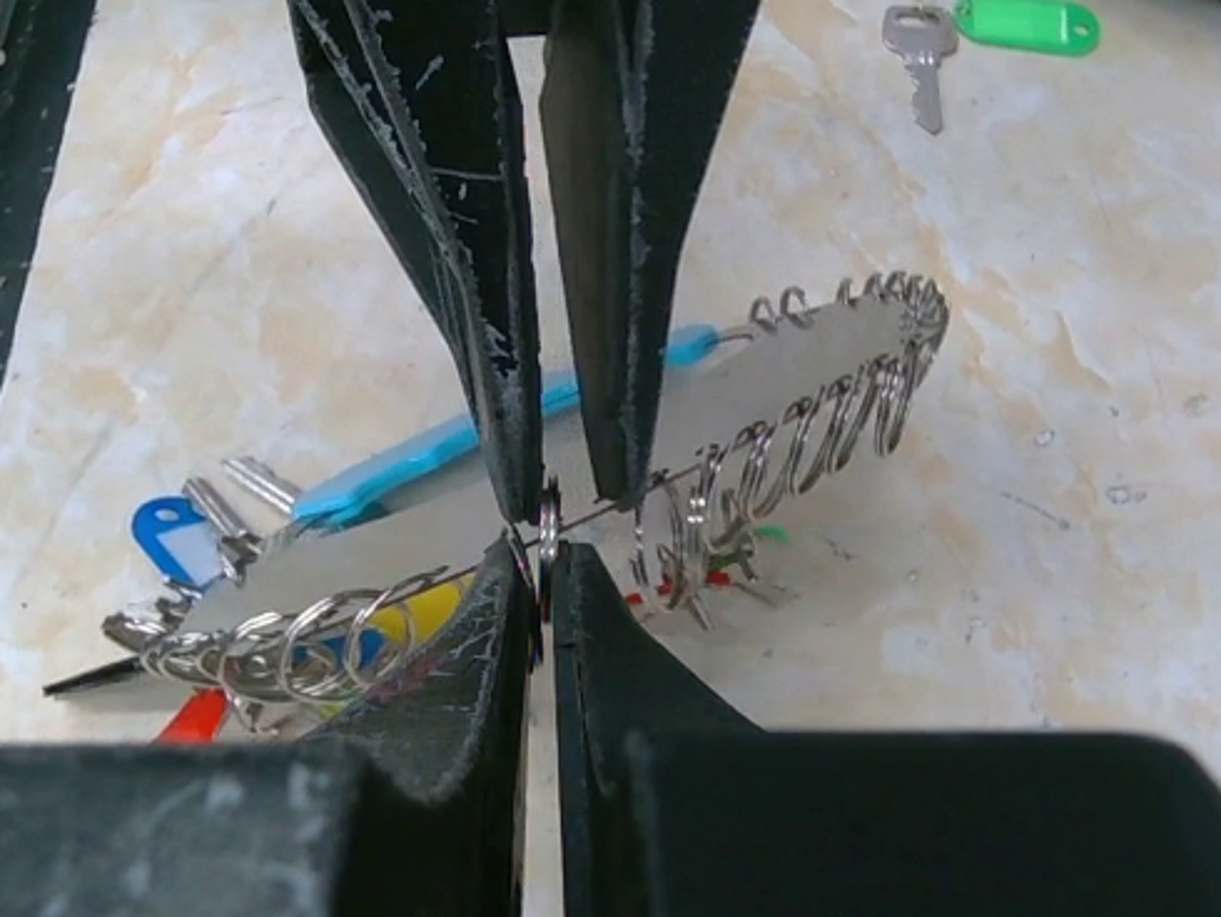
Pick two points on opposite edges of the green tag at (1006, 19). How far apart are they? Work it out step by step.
Real size ≈ 4.8 cm
Endpoints: (956, 12), (1099, 33)
Apparent size = √((1099 - 956)² + (33 - 12)²) = 145 px
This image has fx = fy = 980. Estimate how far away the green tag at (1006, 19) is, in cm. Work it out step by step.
Distance from the camera = focal length · real size / apparent size = 980 · 4.8 / 145 = 32.4 cm
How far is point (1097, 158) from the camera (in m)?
0.307
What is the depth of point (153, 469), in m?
0.263
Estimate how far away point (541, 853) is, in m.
0.098
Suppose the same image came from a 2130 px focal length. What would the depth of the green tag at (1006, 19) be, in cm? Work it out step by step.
Distance from the camera = focal length · real size / apparent size = 2130 · 4.8 / 145 = 70.5 cm
